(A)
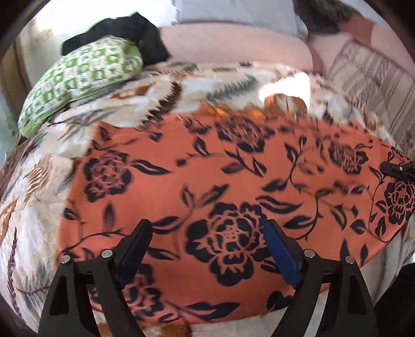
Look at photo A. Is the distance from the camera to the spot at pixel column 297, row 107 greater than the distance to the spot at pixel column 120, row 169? Yep
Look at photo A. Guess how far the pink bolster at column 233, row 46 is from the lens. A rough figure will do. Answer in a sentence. The distance between the lens and the pink bolster at column 233, row 46 is 41 cm.
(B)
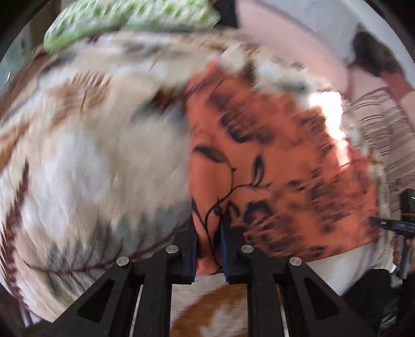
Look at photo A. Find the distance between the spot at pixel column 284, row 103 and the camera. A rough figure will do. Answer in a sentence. The depth of the spot at pixel column 284, row 103 is 31 cm.
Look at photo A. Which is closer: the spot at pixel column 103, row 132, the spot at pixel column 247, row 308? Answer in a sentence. Between the spot at pixel column 103, row 132 and the spot at pixel column 247, row 308, the one more in the foreground is the spot at pixel column 247, row 308.
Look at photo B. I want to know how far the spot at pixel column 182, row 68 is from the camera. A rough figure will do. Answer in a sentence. The estimated depth of the spot at pixel column 182, row 68 from the camera is 22 cm.
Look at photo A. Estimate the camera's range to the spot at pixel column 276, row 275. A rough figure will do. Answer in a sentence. Looking through the camera, the spot at pixel column 276, row 275 is about 9 cm away.
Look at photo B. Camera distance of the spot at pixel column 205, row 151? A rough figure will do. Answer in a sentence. The spot at pixel column 205, row 151 appears at a camera distance of 11 cm.
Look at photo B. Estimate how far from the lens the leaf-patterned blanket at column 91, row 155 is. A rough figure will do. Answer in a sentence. The camera is separated from the leaf-patterned blanket at column 91, row 155 by 11 cm.
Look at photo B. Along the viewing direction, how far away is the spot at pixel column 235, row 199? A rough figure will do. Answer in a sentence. The camera sees the spot at pixel column 235, row 199 at a depth of 12 cm.
